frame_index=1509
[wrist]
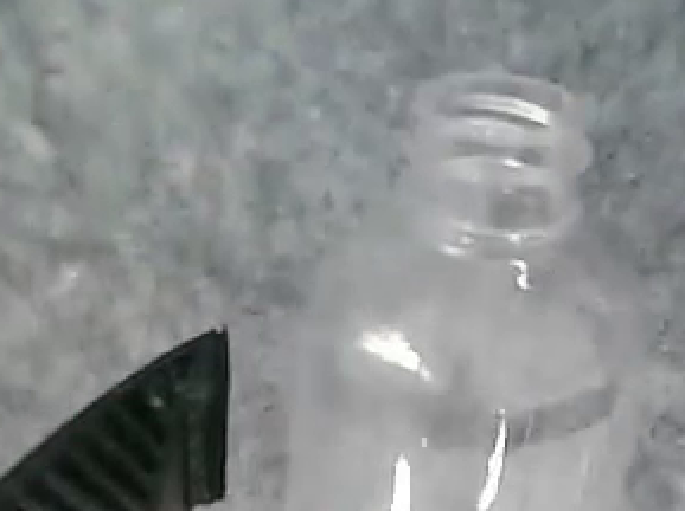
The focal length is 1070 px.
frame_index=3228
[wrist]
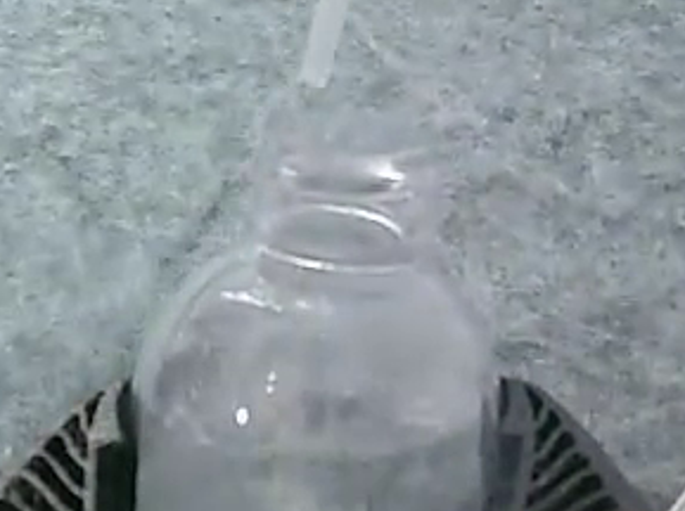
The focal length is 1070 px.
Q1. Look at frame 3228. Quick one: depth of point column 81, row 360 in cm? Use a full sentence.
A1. Point column 81, row 360 lies at roughly 23.9 centimeters from the camera.

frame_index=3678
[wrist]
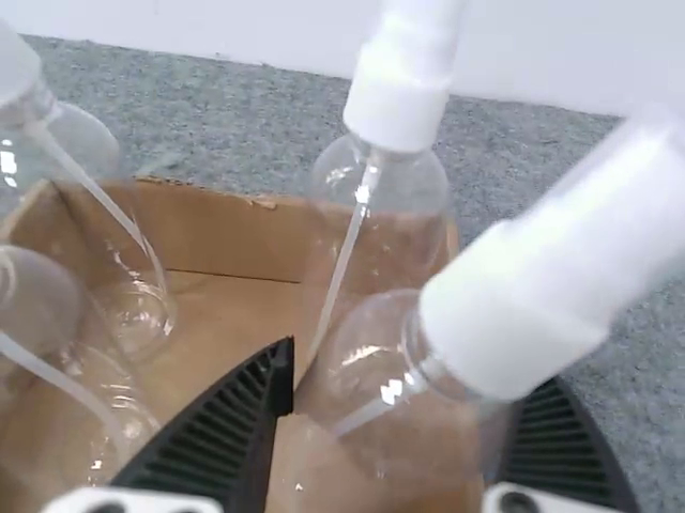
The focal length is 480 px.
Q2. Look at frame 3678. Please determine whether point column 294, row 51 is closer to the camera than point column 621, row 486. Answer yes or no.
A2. No.

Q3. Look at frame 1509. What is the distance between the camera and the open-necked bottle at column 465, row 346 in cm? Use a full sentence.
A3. The camera sees the open-necked bottle at column 465, row 346 at a depth of 13.4 centimeters.

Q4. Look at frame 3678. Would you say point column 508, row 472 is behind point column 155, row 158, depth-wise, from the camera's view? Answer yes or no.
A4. No.

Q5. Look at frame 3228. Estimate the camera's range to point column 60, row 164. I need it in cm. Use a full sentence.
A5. Seen from the camera, point column 60, row 164 lies at a depth of 26.5 centimeters.

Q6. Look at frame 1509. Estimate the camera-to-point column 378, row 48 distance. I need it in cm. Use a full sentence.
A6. Along the camera's viewing axis, point column 378, row 48 is 13.0 centimeters out.

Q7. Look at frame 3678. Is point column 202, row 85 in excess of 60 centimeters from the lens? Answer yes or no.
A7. No.

